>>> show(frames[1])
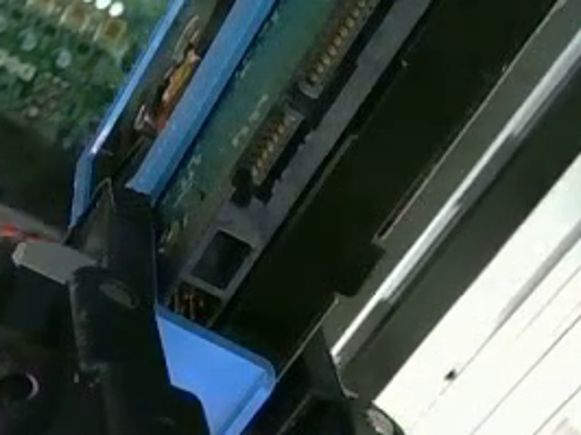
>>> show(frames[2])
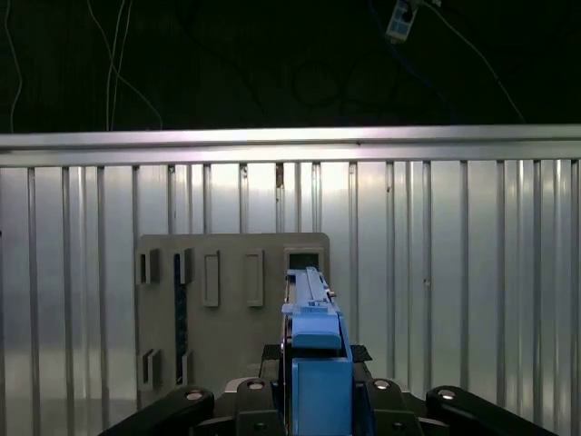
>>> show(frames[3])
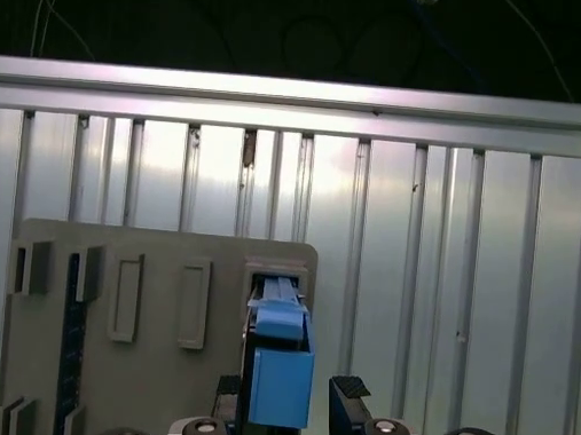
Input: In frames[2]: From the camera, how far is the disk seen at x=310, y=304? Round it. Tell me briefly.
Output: Roughly 6 inches from the viewpoint.
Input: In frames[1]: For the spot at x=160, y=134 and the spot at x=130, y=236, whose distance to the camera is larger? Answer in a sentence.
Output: That would be the spot at x=160, y=134.
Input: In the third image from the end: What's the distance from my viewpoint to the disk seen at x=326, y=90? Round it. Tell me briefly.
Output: 5 inches, roughly.
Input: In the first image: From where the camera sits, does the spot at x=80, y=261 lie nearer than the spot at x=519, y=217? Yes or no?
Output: yes
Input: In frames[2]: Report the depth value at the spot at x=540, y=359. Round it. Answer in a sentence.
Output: It's 15 inches away.
